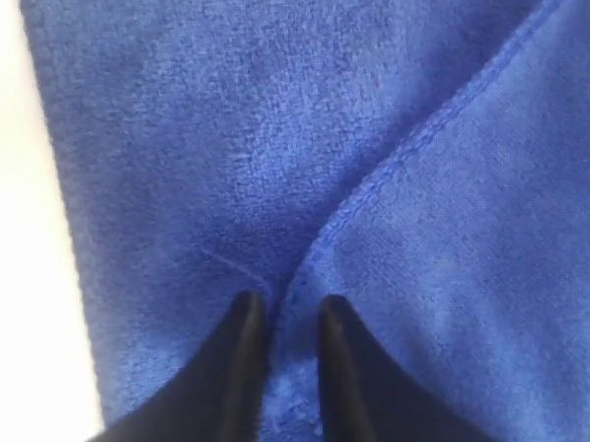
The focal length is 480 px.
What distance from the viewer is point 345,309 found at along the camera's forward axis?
0.107 m

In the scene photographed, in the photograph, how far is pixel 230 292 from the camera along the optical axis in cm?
13.0

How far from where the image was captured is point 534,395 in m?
0.126

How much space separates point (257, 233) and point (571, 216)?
3.22 inches

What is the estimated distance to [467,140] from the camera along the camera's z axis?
0.426 feet

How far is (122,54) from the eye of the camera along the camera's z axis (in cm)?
12.5

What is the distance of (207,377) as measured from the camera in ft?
0.263

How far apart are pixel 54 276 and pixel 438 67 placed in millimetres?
116

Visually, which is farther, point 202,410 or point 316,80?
point 316,80

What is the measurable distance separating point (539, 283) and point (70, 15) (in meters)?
0.139

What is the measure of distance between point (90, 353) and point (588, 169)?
0.139 m

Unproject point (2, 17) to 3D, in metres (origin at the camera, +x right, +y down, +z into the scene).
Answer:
(-0.075, -0.052, 0.122)

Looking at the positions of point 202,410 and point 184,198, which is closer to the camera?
point 202,410

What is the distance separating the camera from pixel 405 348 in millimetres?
131

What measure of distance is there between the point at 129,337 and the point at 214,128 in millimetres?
59

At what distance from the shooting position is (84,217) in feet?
0.418

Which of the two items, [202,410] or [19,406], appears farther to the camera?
[19,406]

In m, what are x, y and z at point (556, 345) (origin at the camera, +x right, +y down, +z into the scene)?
(0.066, 0.032, 0.126)

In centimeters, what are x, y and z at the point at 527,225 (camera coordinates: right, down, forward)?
(6.1, 0.1, 12.9)

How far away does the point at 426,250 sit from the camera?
130 mm

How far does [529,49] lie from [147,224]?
0.110 metres
